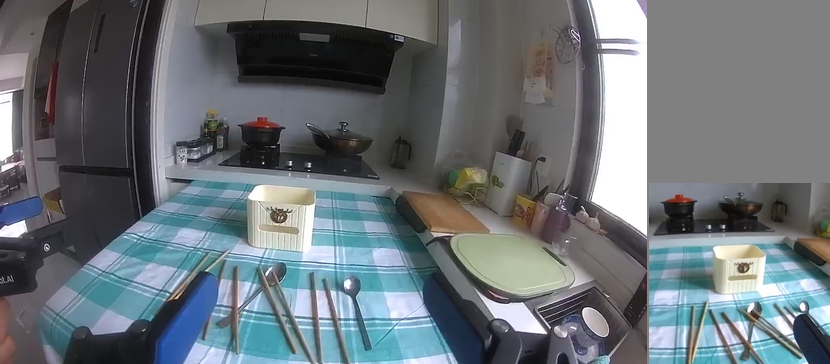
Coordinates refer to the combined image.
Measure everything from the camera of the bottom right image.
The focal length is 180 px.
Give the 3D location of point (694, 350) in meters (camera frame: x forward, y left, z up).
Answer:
(0.385, 0.098, -0.176)

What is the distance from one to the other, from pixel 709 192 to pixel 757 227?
0.53m

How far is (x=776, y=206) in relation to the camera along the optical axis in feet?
4.81

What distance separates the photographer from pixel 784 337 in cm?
44.1

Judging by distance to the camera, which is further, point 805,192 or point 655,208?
point 655,208

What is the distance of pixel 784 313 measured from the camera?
536mm

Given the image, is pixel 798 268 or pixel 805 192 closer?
pixel 798 268

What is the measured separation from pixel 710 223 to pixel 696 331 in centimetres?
98.7

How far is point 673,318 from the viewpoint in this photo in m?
0.47

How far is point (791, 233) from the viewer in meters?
1.18

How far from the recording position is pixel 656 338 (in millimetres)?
399

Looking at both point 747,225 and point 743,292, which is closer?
point 743,292

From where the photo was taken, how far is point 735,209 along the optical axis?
1142 millimetres

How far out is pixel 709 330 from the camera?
1.478 ft

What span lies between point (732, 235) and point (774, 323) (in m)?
0.66

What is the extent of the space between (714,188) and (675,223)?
1.672 ft

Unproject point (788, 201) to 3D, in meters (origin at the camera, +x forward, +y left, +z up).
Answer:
(1.397, -0.416, 0.577)
